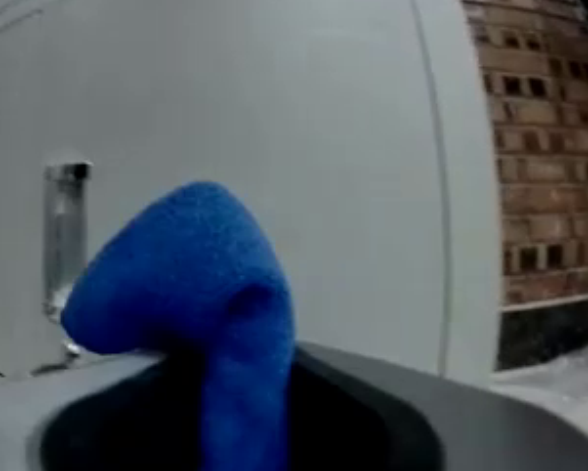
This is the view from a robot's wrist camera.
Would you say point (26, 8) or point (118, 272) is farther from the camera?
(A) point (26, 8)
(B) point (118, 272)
(A) point (26, 8)
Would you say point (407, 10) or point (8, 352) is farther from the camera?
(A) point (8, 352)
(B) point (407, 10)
(A) point (8, 352)
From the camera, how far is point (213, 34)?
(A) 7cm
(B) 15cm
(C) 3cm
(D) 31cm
(B) 15cm
